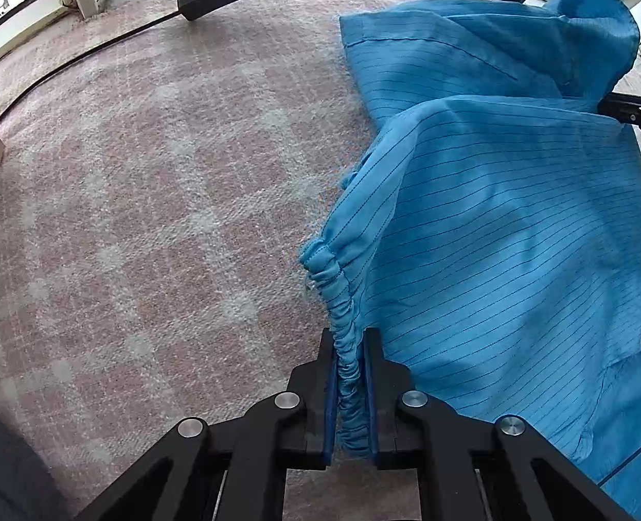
1. Could you estimate how far the spot at pixel 109,175 is from the camera (meters)? Just the number.
0.128
2. Tell me which of the spot at pixel 515,262 and the spot at pixel 463,432 sits nearer to the lens.
spot at pixel 463,432
3. Of the spot at pixel 455,260 and the spot at pixel 336,226, which is a longer way from the camera?
spot at pixel 455,260
